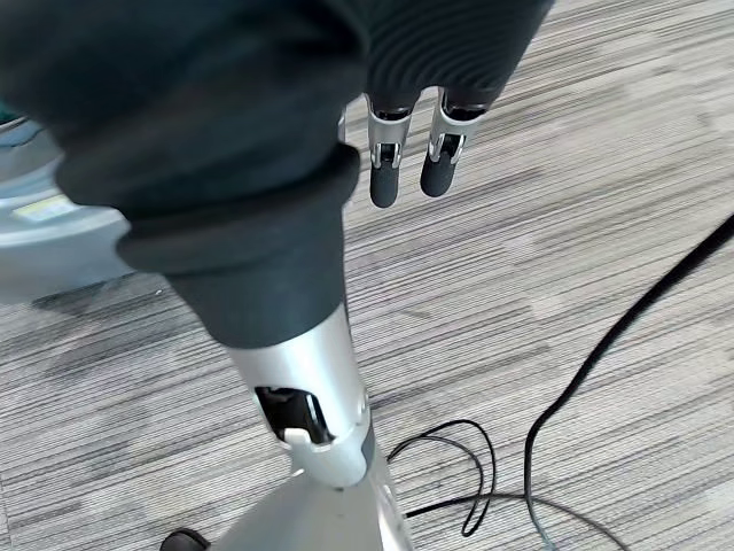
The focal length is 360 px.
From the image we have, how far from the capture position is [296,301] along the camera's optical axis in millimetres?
67

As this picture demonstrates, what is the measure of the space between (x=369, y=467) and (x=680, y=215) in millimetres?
878

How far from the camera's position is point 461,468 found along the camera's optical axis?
612mm

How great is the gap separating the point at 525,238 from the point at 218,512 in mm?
716

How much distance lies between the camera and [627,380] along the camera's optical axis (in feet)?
2.096

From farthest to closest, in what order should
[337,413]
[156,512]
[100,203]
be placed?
[156,512]
[337,413]
[100,203]

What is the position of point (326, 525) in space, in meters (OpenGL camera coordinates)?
(-0.006, -0.065, -0.101)

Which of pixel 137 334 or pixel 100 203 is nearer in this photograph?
pixel 100 203

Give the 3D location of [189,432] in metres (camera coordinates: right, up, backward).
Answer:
(-0.268, -0.235, -0.615)

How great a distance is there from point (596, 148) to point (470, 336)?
0.454 m

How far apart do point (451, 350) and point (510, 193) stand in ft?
1.062

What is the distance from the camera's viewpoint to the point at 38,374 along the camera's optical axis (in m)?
0.641

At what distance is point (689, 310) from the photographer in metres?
0.659

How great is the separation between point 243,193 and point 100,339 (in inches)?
28.94

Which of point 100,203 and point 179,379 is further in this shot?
point 179,379

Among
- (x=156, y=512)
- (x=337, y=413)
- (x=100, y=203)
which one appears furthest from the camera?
(x=156, y=512)

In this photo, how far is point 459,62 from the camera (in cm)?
7.7

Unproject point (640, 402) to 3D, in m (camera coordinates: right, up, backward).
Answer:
(0.506, -0.190, -0.632)

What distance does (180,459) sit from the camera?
0.607m

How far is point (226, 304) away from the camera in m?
0.065

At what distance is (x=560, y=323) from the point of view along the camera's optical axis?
25.81 inches

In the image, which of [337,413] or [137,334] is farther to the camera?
[137,334]

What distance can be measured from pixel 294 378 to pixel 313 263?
26mm
